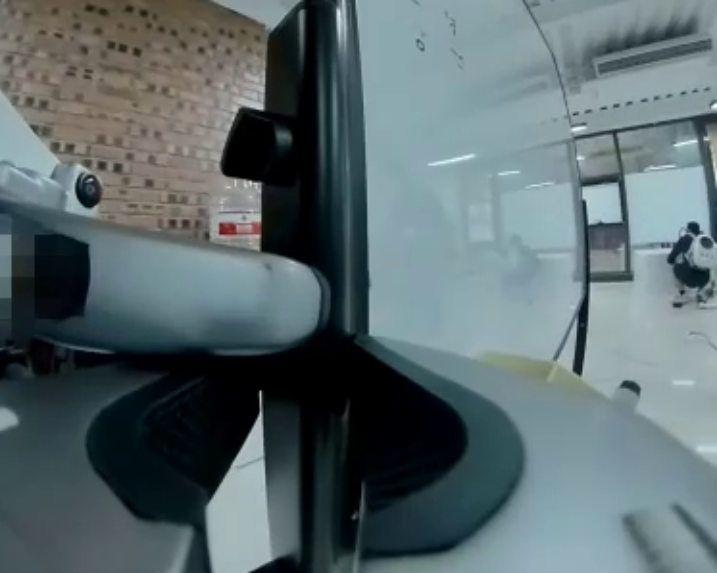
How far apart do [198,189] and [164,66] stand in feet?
1.93

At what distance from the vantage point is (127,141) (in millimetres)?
810

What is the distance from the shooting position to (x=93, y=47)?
0.58m

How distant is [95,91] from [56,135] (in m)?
0.23

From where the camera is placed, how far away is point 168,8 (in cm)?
73.5

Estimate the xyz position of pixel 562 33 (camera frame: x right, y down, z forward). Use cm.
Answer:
(185.9, -193.8, 162.0)

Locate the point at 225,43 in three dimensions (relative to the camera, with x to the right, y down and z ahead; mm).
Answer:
(-650, -1183, 1003)

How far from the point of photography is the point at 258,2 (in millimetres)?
1072

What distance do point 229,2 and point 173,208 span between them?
1.18m

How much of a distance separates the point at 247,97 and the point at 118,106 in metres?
0.64

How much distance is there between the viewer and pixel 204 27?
2.949ft

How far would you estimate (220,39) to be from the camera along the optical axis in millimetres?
976

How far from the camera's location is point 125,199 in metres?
0.86

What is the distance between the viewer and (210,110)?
3.421 feet

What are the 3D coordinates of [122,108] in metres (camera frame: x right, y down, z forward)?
(-0.925, -0.640, 0.754)

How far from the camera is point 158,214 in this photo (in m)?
0.98
